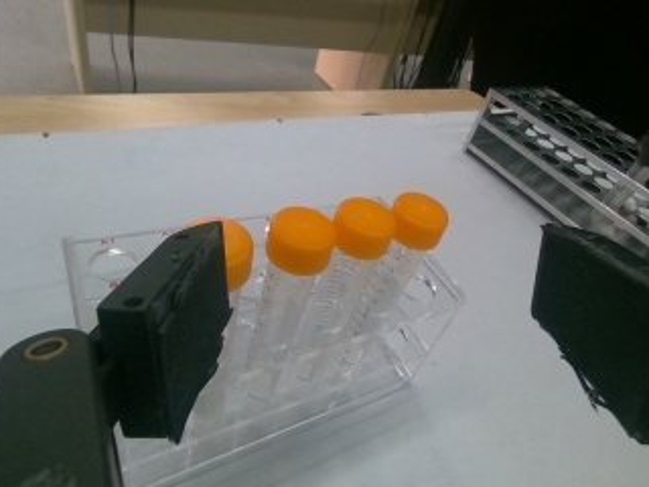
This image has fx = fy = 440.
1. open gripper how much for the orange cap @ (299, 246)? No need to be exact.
Approximately 2 centimetres.
